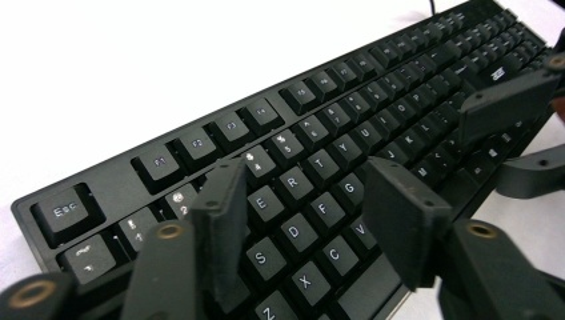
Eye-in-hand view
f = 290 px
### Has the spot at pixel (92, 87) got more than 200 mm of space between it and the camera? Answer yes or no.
no

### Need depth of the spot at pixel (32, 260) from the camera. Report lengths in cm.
11.5 cm

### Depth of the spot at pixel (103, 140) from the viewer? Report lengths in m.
0.146 m

